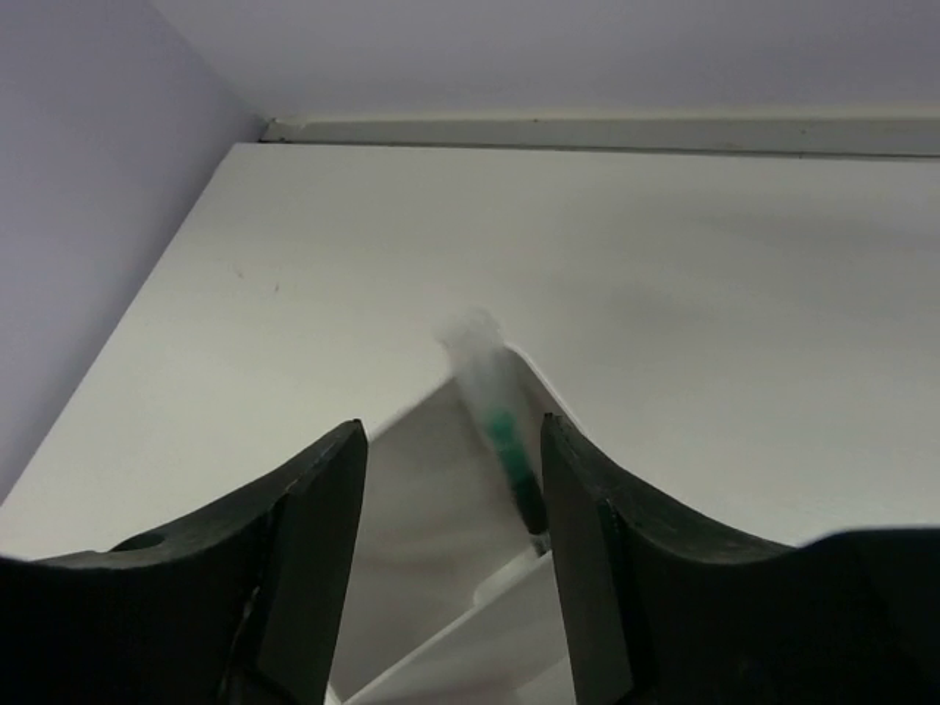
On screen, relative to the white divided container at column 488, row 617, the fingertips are higher.
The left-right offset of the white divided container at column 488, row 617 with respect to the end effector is 0.009 m to the right.
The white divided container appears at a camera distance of 0.151 m.
